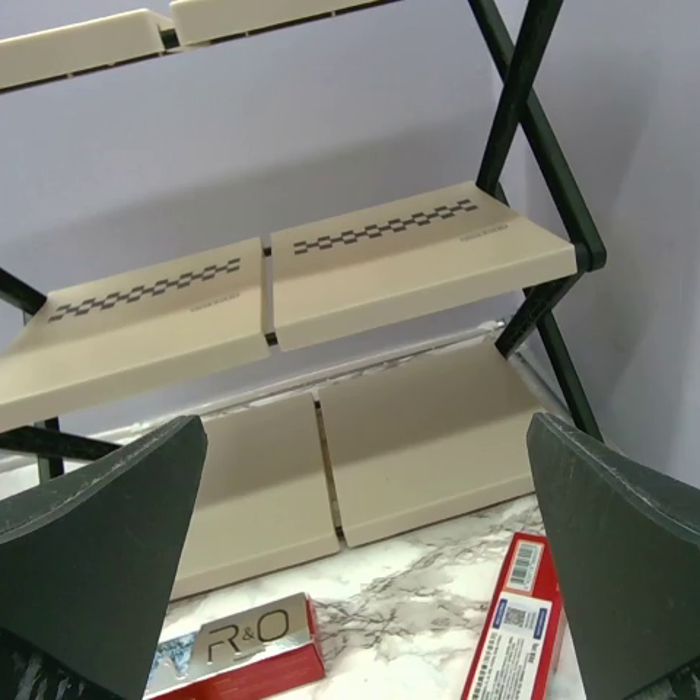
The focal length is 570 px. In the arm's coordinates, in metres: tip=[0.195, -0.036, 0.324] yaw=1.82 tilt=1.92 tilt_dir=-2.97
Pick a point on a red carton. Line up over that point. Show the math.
Red carton: pixel (522, 633)
Spot straight below the gripper: (419, 630)
Offset right in the image: about 0.044 m
Offset up in the image: about 0.119 m
Image right, in the arm's axes = (cos(yaw), sin(yaw)) = (cos(1.82), sin(1.82)) = (-0.247, 0.969)
Image up, in the arm's axes = (-sin(yaw), cos(yaw)) = (-0.969, -0.247)
Move = offset right * image right + offset up * image up = 0.044 * (-0.247, 0.969) + 0.119 * (-0.969, -0.247) = (-0.126, 0.013) m
Goal = tip + move = (0.195, -0.036) + (-0.126, 0.013) = (0.069, -0.023) m
Distance to move = sqrt((-0.126)^2 + 0.013^2) = 0.127 m
Lined up already (within 0.02 m)? 0.127 >= 0.02, so no
